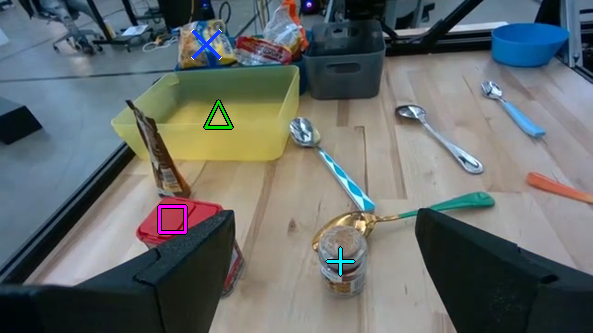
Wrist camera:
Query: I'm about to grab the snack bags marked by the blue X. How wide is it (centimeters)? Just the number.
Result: 10.0
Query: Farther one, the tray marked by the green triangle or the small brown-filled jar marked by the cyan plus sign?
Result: tray
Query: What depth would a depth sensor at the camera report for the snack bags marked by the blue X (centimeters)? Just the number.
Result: 56.4
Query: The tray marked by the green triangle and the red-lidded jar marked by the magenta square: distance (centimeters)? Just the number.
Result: 33.4
